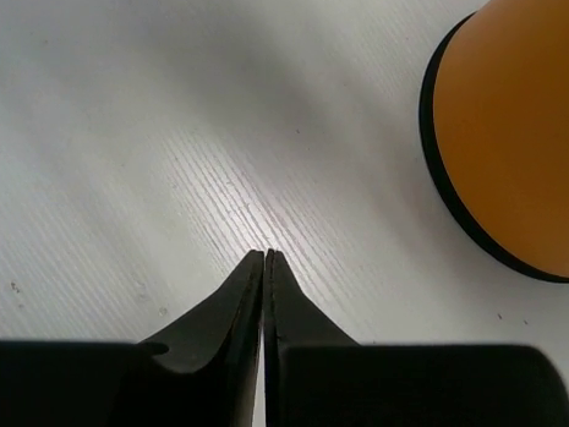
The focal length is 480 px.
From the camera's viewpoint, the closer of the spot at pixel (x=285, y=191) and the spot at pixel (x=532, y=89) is the spot at pixel (x=532, y=89).
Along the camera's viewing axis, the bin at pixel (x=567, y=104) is 0.233m out.
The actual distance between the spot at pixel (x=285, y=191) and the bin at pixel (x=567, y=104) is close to 0.171m.
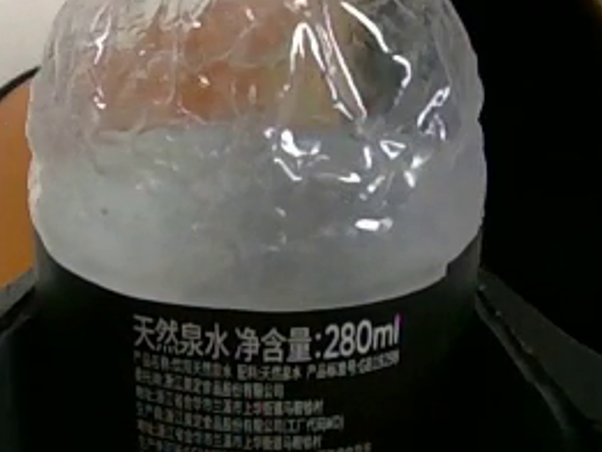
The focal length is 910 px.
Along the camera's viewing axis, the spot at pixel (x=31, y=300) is 0.120m out.
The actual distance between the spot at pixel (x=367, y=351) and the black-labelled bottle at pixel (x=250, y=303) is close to 0.015m.
